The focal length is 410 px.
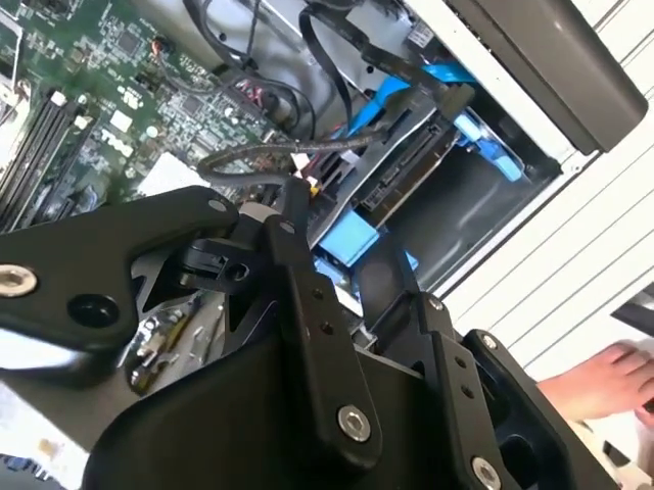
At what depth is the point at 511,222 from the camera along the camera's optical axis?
0.681 feet

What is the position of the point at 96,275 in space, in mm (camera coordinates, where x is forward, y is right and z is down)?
(70, -40, 6)

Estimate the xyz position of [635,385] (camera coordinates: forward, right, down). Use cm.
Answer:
(56.1, 43.4, 20.0)

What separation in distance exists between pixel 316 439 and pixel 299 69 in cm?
30.9

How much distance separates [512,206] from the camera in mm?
216

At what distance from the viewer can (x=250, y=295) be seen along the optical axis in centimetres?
10.9

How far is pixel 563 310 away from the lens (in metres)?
0.427

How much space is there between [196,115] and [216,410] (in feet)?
0.978

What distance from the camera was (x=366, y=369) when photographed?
0.291 ft

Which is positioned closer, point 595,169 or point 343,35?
point 343,35

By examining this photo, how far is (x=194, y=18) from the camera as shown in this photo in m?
0.298

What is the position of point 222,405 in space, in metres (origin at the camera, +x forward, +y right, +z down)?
(0.065, -0.017, 0.026)

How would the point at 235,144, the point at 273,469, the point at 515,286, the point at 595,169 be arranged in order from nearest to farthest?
1. the point at 273,469
2. the point at 235,144
3. the point at 595,169
4. the point at 515,286

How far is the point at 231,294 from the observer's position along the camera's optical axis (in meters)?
0.108

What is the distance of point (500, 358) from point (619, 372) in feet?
2.020

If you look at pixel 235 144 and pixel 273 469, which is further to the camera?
pixel 235 144

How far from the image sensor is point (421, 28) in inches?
7.79

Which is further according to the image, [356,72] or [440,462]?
[356,72]

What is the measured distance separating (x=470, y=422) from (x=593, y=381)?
653 millimetres

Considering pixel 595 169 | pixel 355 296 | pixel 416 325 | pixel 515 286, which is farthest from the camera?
pixel 515 286

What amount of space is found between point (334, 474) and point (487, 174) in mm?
232

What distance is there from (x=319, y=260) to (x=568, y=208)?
27.9 cm

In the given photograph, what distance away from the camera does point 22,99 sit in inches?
12.12
